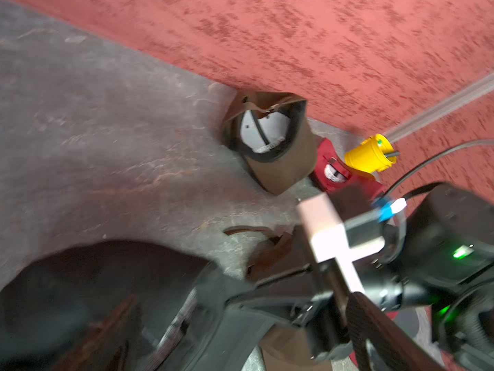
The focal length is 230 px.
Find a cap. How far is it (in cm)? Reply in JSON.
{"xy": [268, 133], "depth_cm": 60.1}
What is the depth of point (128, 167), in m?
0.391
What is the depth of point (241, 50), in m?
0.538
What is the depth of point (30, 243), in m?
0.290
